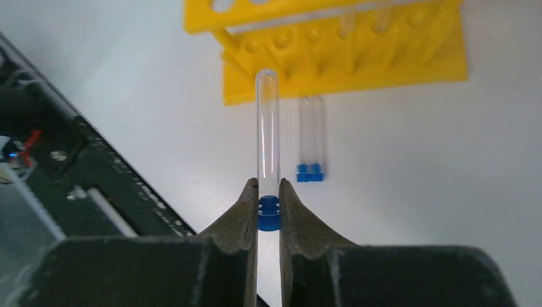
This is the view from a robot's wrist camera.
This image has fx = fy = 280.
The straight-line distance between the surface at (286, 122) and the surface at (192, 155) is 4.4 inches.
The estimated depth of the surface at (144, 214) from the camera is 12.4 inches.
Comparing the surface at (69, 148) and the surface at (240, 180), the more distant object is the surface at (69, 148).
From the lens, the surface at (201, 205) is about 11.8 inches away.
The scene depth at the surface at (286, 122) is 11.2 inches.
In this image, the depth of the surface at (192, 155) is roughly 12.1 inches.
